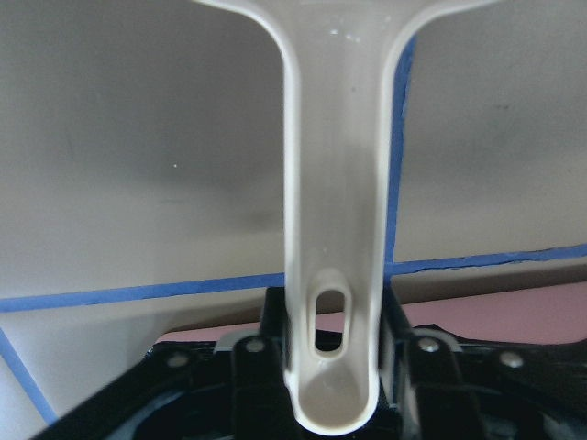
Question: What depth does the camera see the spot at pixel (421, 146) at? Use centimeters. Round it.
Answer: 20 centimeters

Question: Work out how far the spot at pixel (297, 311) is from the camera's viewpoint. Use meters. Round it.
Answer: 0.15 meters

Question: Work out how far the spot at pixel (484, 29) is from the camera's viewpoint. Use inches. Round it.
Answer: 7 inches

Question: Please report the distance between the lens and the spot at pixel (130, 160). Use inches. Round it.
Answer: 8 inches

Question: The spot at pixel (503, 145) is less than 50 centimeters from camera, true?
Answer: Yes

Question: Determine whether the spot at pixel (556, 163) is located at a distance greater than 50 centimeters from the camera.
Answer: No

